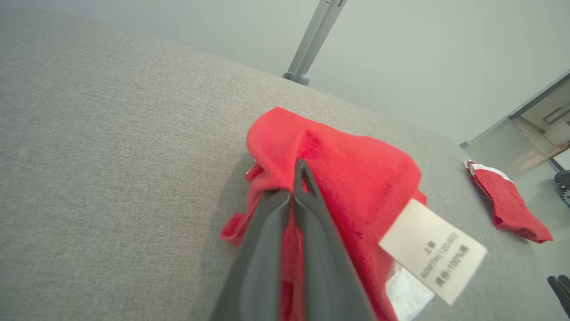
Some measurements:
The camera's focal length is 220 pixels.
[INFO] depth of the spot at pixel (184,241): 176 mm.
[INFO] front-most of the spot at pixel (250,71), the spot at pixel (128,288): The spot at pixel (128,288).
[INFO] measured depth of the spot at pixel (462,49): 698 mm.
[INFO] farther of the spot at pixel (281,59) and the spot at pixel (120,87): The spot at pixel (281,59).
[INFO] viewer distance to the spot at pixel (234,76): 337 mm.
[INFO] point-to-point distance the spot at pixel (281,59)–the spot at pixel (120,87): 534 mm.
